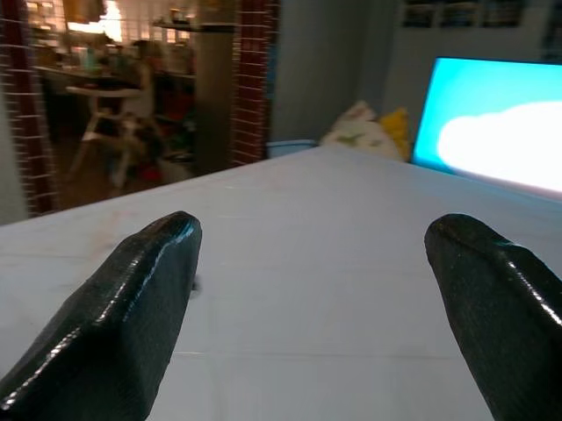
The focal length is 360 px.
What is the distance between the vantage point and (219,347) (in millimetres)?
249

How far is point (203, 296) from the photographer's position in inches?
11.74

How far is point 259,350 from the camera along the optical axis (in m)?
0.25

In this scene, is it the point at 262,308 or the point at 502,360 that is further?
the point at 262,308

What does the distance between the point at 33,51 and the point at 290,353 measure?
963 millimetres

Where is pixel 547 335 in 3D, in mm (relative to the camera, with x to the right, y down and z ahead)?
(45, 22, 60)

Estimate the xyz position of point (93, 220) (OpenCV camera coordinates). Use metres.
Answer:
(-0.216, 0.016, 0.408)

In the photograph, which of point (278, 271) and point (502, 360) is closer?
point (502, 360)

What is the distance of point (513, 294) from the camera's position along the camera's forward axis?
66 millimetres

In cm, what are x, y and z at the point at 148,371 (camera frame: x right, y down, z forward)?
(-2.6, 3.2, 6.9)

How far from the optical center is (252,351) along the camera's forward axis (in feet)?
0.82

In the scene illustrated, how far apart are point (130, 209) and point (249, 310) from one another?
240mm

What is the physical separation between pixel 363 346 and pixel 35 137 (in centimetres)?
95.0

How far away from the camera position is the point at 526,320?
0.206 ft

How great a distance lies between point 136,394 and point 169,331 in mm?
15

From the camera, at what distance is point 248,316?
28.2 centimetres

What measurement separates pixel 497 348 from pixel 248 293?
252 mm

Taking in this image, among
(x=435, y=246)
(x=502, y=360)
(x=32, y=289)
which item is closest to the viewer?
(x=502, y=360)

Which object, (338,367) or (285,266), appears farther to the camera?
(285,266)

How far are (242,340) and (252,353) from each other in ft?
0.05

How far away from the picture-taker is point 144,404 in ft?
0.23

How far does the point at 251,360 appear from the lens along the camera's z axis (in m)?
0.24

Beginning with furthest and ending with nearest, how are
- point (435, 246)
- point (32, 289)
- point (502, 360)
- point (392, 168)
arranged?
point (392, 168), point (32, 289), point (435, 246), point (502, 360)
